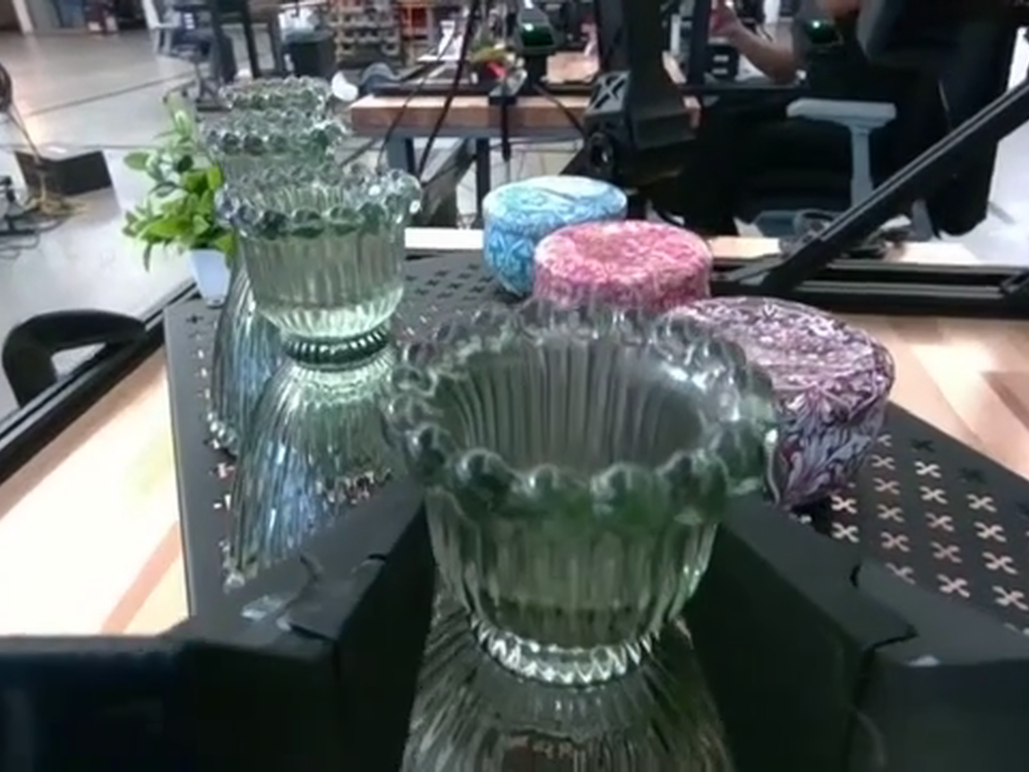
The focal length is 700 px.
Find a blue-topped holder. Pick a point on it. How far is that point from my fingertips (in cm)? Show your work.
Where the fingertips would meet: at (558, 514), depth ≈ 11.0 cm
Blue-topped holder: at (539, 204), depth ≈ 29.1 cm
Forward = object depth − fingertip depth = 29.1 − 11.0 = 18.1 cm
Right of the fingertips ≈ 0.9 cm
Down from the fingertips ≈ -9.8 cm
Total distance = √(forward² + right² + down²) = √(18.1² + 0.9² + (-9.8)²) = 20.6 cm
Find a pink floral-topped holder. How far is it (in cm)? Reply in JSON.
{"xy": [828, 365], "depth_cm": 18.0}
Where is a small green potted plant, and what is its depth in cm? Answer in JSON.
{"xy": [172, 221], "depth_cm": 53.8}
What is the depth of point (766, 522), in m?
0.084
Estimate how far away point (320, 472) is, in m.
0.148
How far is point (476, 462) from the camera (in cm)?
7.4
